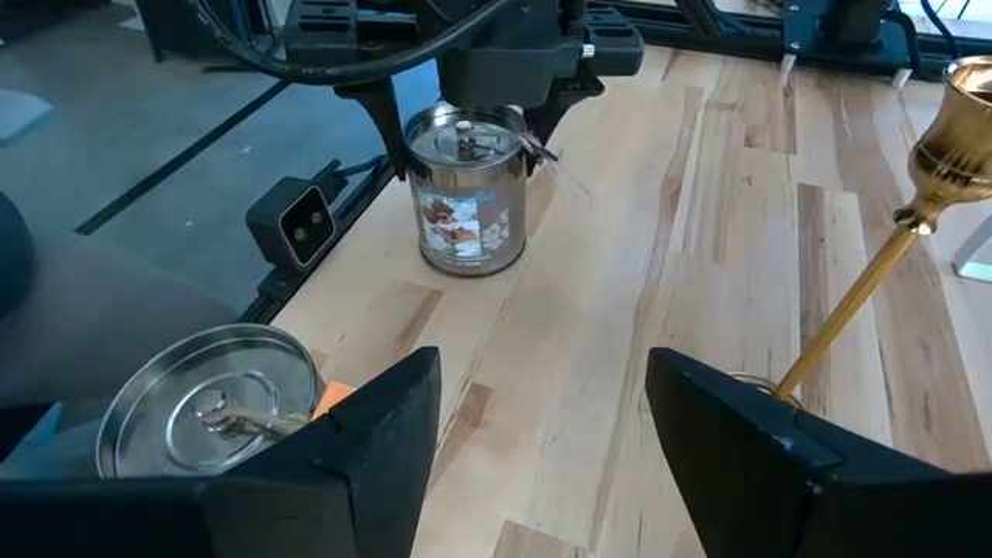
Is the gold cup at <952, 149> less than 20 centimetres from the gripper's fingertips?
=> yes
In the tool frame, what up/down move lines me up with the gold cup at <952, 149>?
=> up 4.2 centimetres
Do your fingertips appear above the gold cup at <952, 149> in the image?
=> no
